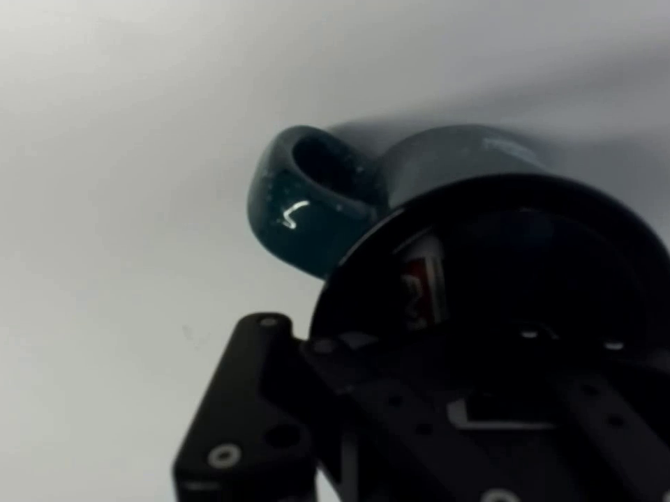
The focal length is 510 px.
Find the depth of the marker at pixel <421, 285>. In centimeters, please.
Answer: 14.6 cm
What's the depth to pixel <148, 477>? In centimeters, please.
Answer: 29.6 cm
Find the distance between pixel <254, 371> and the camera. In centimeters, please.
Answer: 11.0 cm
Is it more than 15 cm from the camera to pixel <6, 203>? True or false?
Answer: True
